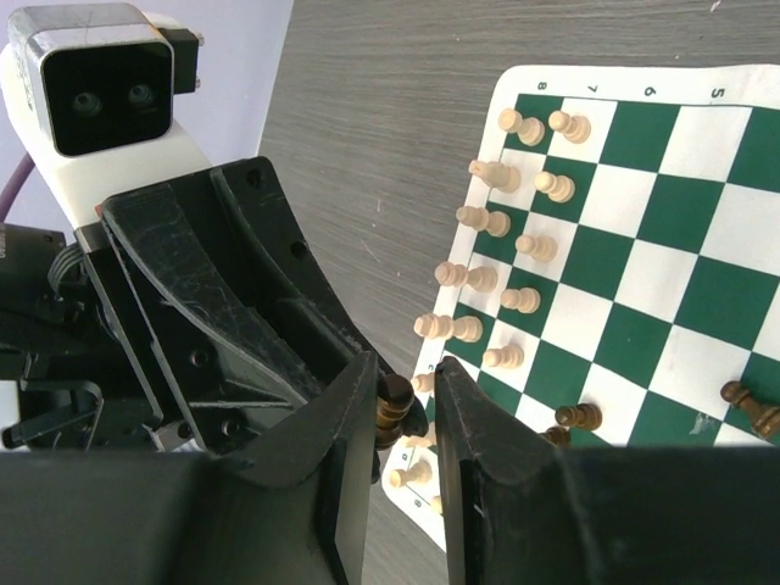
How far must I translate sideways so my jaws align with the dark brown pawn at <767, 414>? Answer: right 6.3 in
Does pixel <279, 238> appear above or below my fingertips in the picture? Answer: above
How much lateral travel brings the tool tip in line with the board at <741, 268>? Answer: right 6.4 in
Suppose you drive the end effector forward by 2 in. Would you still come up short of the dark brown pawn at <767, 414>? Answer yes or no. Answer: no
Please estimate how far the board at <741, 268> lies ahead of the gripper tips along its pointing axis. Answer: 3.6 in
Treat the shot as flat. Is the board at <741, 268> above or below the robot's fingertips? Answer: above
